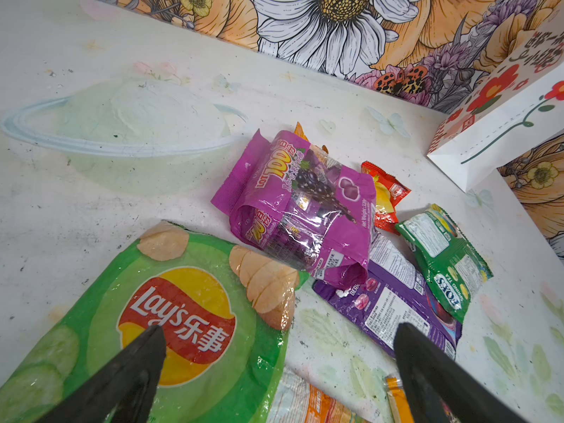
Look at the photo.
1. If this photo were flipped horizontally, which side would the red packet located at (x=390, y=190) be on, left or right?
left
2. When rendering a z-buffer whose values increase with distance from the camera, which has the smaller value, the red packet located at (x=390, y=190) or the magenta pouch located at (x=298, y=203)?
the magenta pouch
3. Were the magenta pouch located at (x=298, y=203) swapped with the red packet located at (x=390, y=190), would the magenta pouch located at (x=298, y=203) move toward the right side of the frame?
yes
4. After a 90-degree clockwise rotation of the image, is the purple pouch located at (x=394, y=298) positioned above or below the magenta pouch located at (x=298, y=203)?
below
